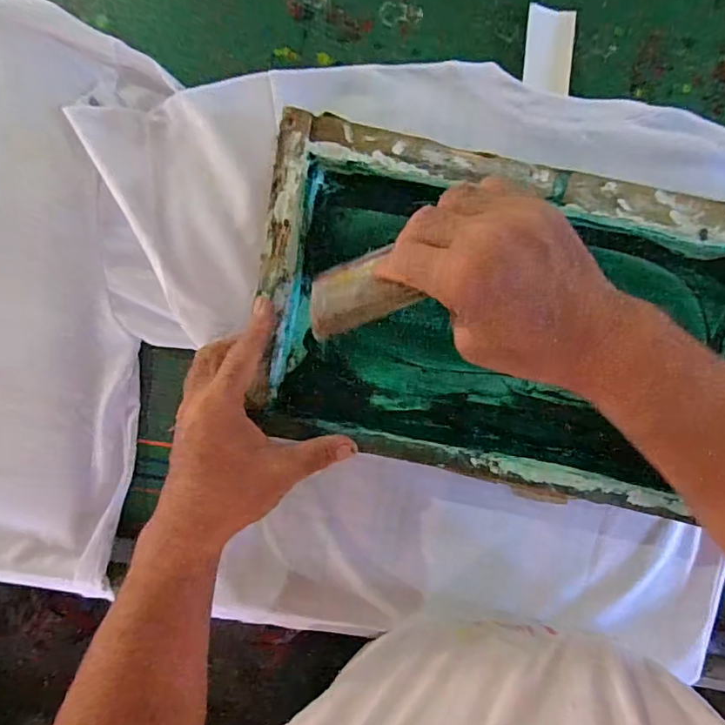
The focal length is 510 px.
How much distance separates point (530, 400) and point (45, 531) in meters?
0.458

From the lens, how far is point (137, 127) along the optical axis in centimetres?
47.0

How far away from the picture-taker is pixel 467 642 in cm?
35.2

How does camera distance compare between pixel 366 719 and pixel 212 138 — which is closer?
pixel 366 719

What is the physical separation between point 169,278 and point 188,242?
0.109 ft

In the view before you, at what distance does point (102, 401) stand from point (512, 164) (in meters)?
0.397

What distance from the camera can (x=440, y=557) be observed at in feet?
1.458

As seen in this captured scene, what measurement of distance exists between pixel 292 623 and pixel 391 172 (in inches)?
15.73

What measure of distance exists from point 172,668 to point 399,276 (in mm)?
300

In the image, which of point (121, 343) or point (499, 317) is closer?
point (499, 317)

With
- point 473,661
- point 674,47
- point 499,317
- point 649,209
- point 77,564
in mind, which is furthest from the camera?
point 77,564

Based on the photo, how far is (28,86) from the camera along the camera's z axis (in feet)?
1.538

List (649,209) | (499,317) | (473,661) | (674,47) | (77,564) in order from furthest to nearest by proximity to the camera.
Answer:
(77,564) → (674,47) → (649,209) → (473,661) → (499,317)

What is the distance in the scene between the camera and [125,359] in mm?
484

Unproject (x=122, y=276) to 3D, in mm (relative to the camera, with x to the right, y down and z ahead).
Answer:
(-195, -65, 473)

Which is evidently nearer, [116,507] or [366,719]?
[366,719]

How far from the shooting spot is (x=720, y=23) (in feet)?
1.342

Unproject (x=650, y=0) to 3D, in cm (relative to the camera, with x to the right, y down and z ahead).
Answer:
(23.0, -27.9, 42.2)

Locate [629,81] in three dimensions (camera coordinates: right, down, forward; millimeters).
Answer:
(218, -220, 424)

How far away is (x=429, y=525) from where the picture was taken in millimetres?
448

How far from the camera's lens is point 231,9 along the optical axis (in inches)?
18.56

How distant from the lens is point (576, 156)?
0.405 meters

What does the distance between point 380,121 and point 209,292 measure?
196mm
